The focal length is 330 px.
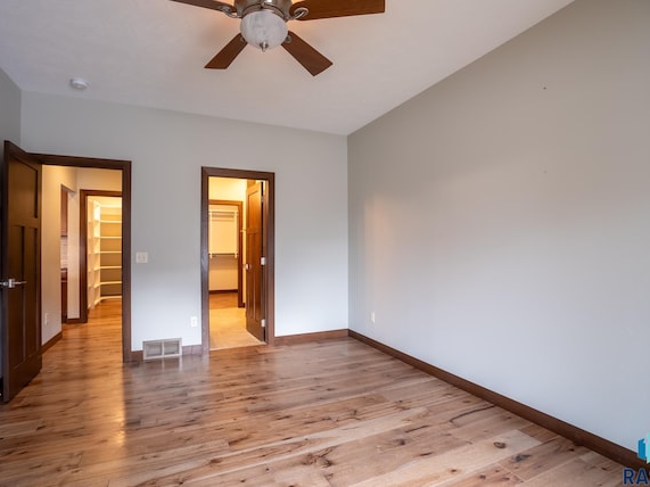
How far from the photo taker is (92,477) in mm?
1737

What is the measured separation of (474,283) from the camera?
290cm

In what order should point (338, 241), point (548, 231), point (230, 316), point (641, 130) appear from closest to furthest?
point (641, 130), point (548, 231), point (338, 241), point (230, 316)

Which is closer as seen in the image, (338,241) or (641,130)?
(641,130)

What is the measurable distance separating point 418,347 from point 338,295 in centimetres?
144

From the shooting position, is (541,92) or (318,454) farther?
(541,92)

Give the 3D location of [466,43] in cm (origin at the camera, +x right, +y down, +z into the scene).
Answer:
(108, -153, 261)

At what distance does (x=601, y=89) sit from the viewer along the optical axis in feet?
6.85

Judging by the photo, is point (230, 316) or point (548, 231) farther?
point (230, 316)

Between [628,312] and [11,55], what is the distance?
471 centimetres

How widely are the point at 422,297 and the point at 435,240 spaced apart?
60 cm

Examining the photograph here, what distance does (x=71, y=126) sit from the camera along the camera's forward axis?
3.34 metres

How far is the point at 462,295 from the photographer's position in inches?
118

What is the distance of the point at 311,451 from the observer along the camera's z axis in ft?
6.70

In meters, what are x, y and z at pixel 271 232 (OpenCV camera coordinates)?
(-0.69, -0.14, 4.24)

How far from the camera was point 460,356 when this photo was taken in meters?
3.03

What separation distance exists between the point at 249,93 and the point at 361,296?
9.05 feet

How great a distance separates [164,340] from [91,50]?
9.38ft

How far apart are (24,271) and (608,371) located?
4.53 metres

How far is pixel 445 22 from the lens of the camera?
234cm

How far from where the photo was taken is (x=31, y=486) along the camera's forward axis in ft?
5.43

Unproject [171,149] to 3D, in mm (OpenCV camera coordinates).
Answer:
(-1768, -1076, 3743)

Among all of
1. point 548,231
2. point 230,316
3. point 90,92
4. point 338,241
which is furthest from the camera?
point 230,316
